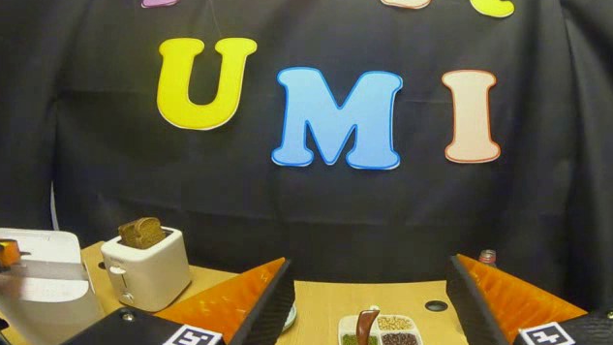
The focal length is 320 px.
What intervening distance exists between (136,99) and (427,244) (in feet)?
3.57

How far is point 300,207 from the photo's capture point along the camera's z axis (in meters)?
0.90

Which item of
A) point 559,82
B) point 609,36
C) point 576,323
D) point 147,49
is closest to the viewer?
point 576,323

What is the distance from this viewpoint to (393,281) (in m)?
0.86

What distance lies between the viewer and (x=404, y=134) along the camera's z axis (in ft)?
2.77

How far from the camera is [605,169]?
51.7cm

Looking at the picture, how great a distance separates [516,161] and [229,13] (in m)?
1.09

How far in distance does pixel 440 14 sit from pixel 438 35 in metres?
0.10

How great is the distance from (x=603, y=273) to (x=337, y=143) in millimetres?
859

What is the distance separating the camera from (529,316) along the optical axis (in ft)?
0.27

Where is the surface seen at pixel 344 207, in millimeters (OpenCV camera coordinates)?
(105, 115, 878)

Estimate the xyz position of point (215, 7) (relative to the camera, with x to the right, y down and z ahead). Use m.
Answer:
(-0.357, -0.636, 0.927)

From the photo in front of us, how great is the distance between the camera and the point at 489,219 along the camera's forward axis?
2.606 ft

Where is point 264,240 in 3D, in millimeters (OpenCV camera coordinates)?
(-131, 235, 919)

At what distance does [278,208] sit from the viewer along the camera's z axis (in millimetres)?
910

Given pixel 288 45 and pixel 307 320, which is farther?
pixel 288 45

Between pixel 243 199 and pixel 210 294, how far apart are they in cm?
81.3

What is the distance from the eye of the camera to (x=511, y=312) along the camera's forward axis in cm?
9.1

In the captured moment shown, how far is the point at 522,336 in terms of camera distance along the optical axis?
6.7 centimetres

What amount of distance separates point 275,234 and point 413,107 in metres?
0.59

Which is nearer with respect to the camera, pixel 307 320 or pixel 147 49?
pixel 307 320

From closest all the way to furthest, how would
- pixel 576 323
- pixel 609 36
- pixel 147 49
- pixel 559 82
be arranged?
1. pixel 576 323
2. pixel 609 36
3. pixel 559 82
4. pixel 147 49

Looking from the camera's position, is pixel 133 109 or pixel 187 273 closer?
pixel 187 273
